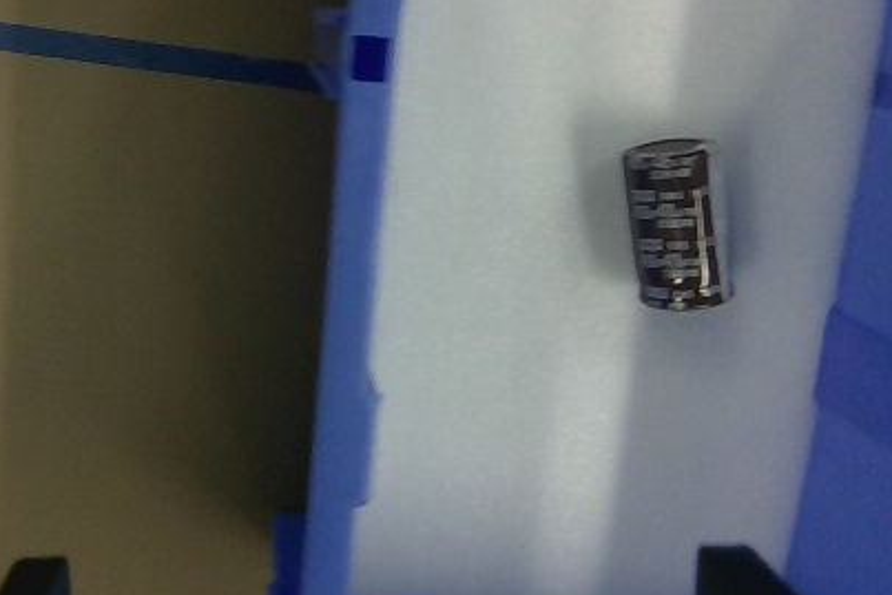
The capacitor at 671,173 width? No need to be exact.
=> ~3 centimeters
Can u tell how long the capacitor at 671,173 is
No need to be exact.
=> ~6 centimeters
